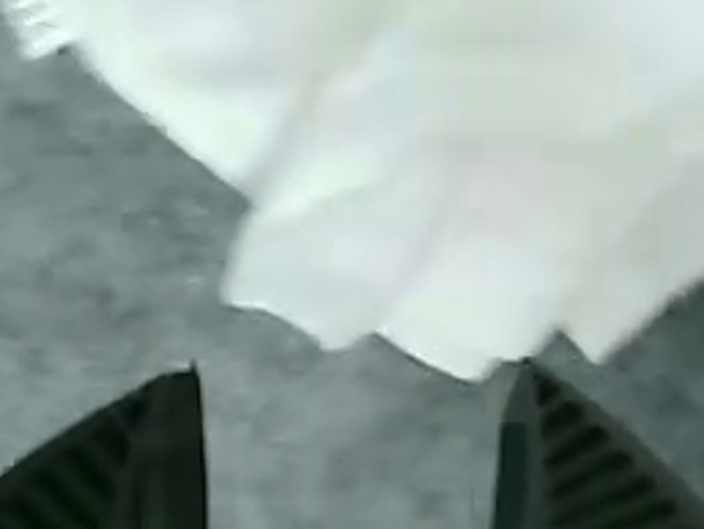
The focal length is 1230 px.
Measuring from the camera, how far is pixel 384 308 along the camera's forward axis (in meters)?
0.20

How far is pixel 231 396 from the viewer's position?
0.716ft

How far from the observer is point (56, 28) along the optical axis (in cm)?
19.8

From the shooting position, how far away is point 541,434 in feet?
0.39

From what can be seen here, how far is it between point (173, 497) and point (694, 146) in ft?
0.36

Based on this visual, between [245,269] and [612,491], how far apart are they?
0.10m

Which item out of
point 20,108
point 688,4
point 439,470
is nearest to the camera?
point 688,4

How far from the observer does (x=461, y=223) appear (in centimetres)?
19.5

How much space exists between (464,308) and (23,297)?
76 mm

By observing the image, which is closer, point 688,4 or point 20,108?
point 688,4

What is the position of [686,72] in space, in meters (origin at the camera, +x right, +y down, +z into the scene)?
(0.049, -0.029, 0.186)

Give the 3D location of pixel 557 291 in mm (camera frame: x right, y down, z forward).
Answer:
(33, 4, 200)

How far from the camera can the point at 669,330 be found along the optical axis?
21.4cm

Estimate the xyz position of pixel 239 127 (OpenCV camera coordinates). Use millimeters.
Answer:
(-18, -22, 197)

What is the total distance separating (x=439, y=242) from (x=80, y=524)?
0.10 metres

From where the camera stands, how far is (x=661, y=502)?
0.11m

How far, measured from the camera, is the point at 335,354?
21.5 centimetres

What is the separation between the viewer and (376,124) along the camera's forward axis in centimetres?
18.9

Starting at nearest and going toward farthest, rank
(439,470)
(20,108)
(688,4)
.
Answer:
1. (688,4)
2. (20,108)
3. (439,470)

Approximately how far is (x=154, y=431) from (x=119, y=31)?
9.1cm

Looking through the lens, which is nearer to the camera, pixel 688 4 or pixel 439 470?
pixel 688 4

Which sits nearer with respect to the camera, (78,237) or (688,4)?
(688,4)
